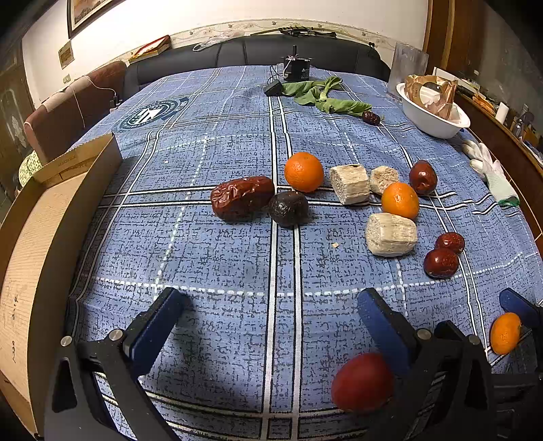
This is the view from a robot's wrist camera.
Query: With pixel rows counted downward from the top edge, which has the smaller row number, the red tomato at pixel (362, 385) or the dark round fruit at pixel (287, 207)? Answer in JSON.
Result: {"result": "the dark round fruit"}
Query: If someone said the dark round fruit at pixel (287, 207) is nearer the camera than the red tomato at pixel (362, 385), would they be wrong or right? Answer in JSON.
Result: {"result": "wrong"}
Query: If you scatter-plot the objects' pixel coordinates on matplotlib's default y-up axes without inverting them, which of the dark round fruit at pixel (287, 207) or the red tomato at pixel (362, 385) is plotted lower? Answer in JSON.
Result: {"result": "the dark round fruit"}
